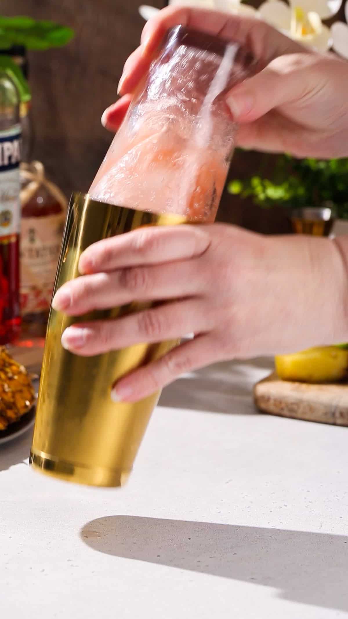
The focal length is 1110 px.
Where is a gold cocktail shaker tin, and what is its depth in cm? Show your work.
Location: (89, 382)
Opposite edges: (84, 483), (101, 203)
Span in pixels = sqrt((101 - 84)**2 + (483 - 203)**2) = 281 px
Physical span ~ 16.8 cm
Distance = focal length * physical span / span in pixels = 1110 * 16.8 / 281 = 66.4 cm
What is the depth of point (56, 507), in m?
0.745
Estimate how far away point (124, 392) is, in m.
0.651
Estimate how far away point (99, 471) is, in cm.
67.8
